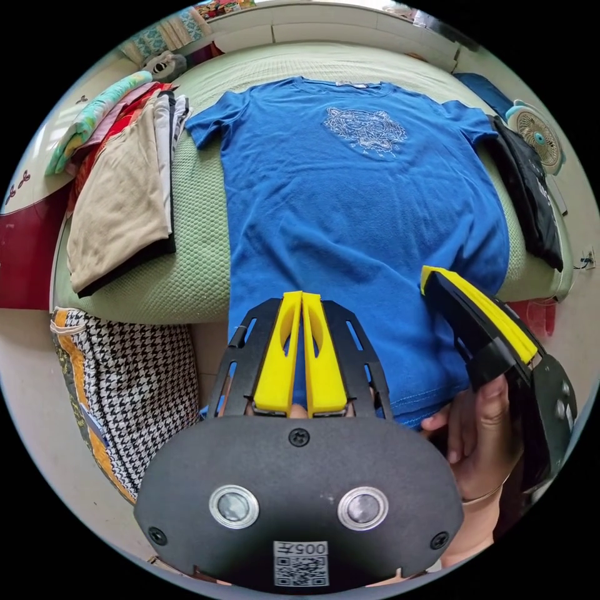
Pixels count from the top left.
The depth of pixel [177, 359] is 52.3 cm.
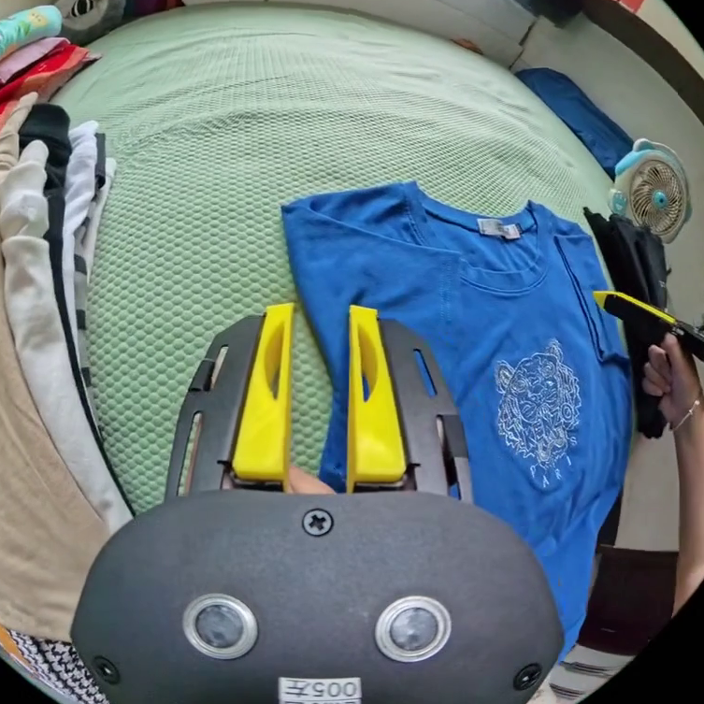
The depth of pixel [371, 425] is 7.8 cm.
